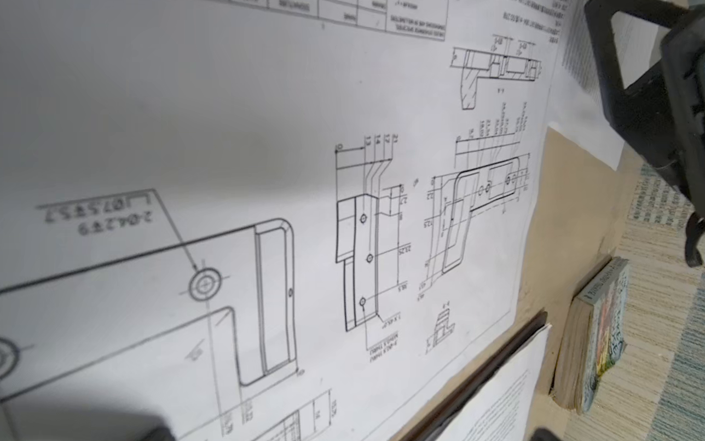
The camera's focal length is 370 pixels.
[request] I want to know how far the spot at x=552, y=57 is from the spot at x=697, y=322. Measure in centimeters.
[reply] It's about 55.7 centimeters.
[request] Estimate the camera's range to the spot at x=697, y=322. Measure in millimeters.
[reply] I'd estimate 519 millimeters.
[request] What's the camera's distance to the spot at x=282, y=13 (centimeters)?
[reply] Approximately 8.8 centimeters.
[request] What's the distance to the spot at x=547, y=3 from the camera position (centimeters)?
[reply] Maybe 17.7 centimeters.
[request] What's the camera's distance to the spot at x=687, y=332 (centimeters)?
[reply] Estimated at 52.7 centimeters.
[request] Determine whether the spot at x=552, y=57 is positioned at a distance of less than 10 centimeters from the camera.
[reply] No.
